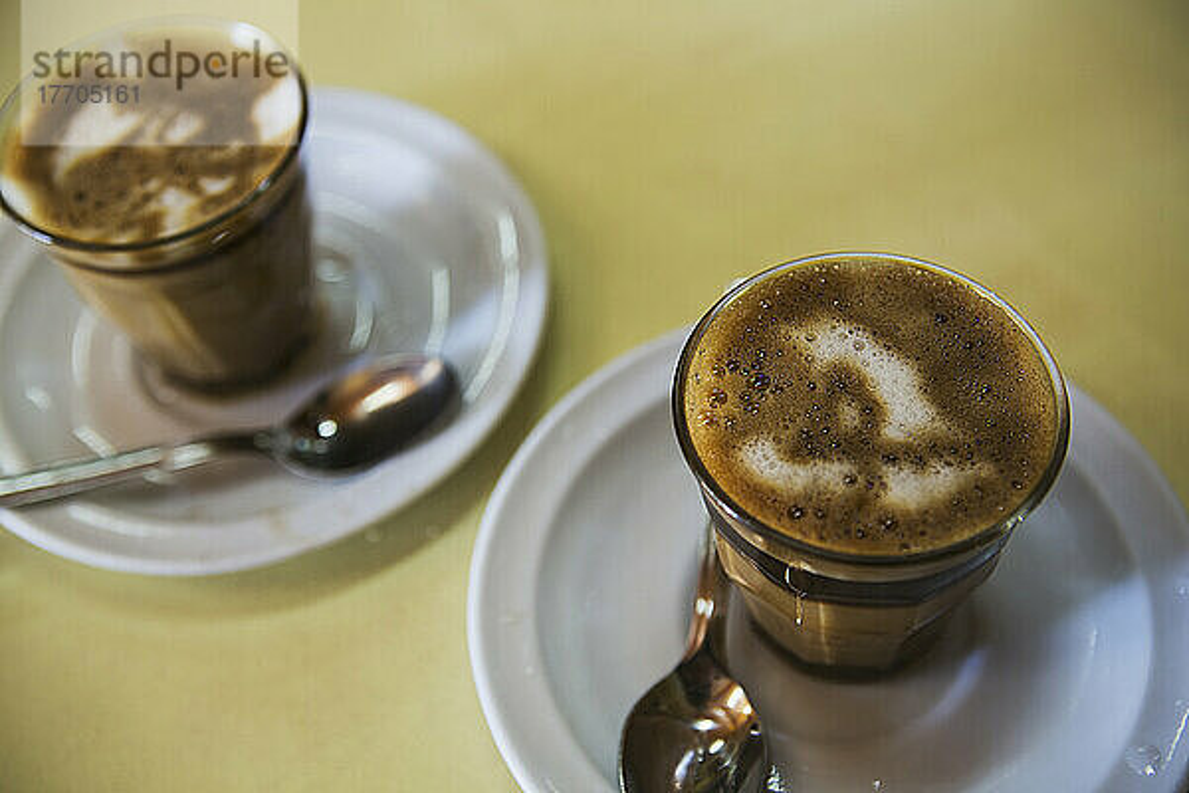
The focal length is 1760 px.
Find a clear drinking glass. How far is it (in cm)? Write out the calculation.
Location: (847, 583)
Edge pixels: (783, 647), (1021, 318)
Span in pixels = √((1021 − 783)² + (647 − 318)²) = 406 px
Physical span ≈ 8.0 cm
Depth = focal length × physical span ÷ span in pixels = 1760 × 8.0 ÷ 406 = 34.7 cm
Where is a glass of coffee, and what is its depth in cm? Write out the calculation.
Location: (866, 449)
Edge pixels: (839, 671), (886, 254)
Span in pixels = √((886 − 839)² + (671 − 254)²) = 420 px
Physical span ≈ 8.2 cm
Depth = focal length × physical span ÷ span in pixels = 1760 × 8.2 ÷ 420 = 34.4 cm
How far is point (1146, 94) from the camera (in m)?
0.49
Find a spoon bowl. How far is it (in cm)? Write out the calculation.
Location: (367, 413)
Edge pixels: (274, 454), (452, 375)
Span in pixels = √((452 − 274)² + (454 − 375)²) = 195 px
Physical span ≈ 4.7 cm
Depth = focal length × physical span ÷ span in pixels = 1760 × 4.7 ÷ 195 = 42.4 cm
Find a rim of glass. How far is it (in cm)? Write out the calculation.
Location: (872, 558)
Edge pixels: (670, 403), (1067, 443)
Span in pixels = √((1067 − 670)² + (443 − 403)²) = 399 px
Physical span ≈ 7.5 cm
Depth = focal length × physical span ÷ span in pixels = 1760 × 7.5 ÷ 399 = 33.1 cm
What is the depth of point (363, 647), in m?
0.40
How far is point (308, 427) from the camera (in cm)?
42.4
